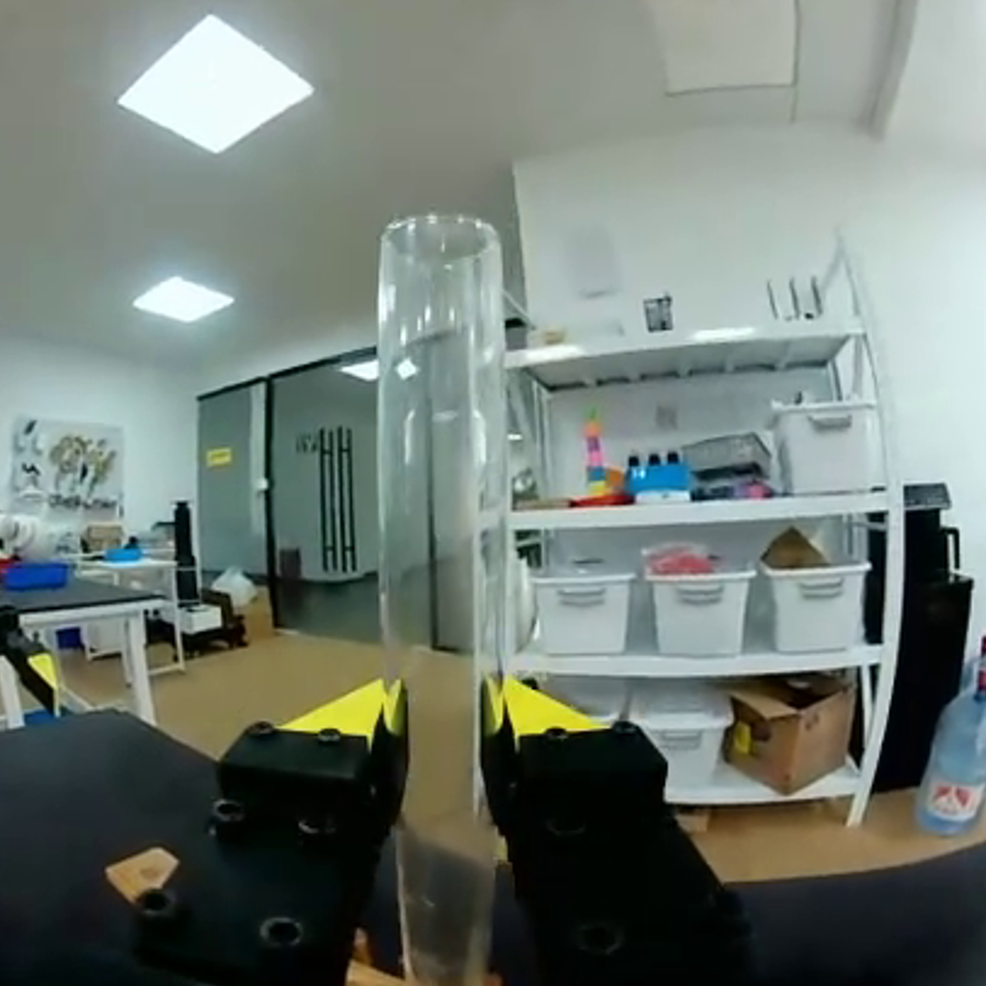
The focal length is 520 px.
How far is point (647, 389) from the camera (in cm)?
175.7
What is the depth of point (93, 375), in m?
4.12
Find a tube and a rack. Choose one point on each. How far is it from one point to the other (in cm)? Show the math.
Tube: at (440, 261), depth ~ 10.0 cm
Rack: at (824, 358), depth ~ 134.5 cm
Gap across the image ~ 127.1 cm
Depth gap = 134.5 - 10.0 = 124.5 cm
Total distance = sqrt(gap across the image**2 + depth gap**2) = sqrt(127.1**2 + 124.5**2) = 177.9 cm
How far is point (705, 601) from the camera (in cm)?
120.1
